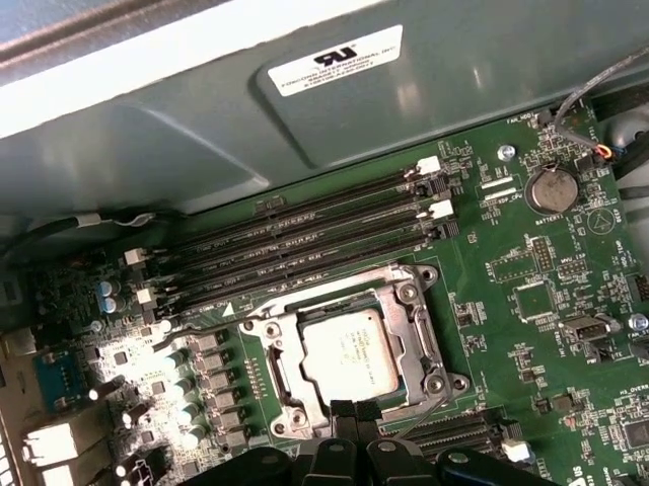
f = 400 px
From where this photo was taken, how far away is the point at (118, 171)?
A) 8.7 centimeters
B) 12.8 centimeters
B)
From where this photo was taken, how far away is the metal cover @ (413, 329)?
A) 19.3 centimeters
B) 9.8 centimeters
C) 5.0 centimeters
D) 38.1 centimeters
A)
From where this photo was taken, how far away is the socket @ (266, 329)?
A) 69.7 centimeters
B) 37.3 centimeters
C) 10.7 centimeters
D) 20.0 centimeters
D)
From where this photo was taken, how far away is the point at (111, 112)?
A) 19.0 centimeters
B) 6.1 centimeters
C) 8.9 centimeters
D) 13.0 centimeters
C)
